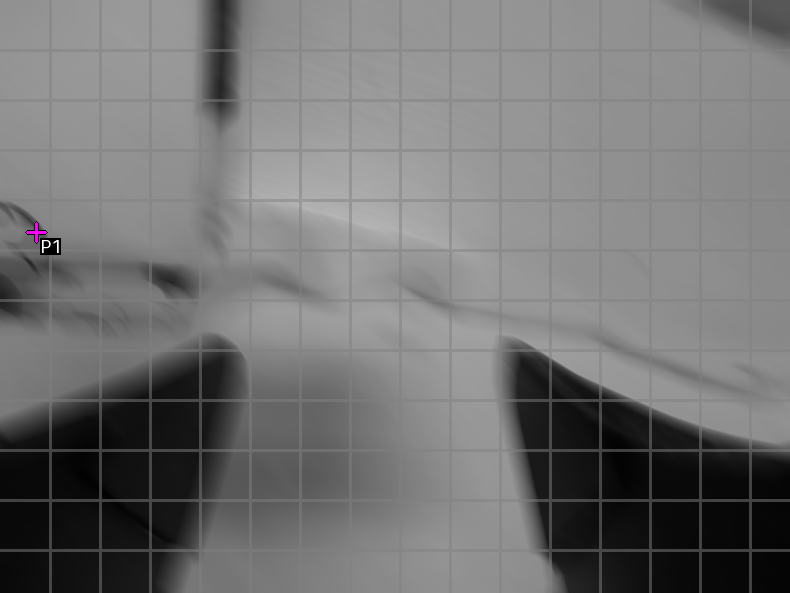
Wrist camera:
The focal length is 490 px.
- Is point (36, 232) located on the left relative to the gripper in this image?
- Yes
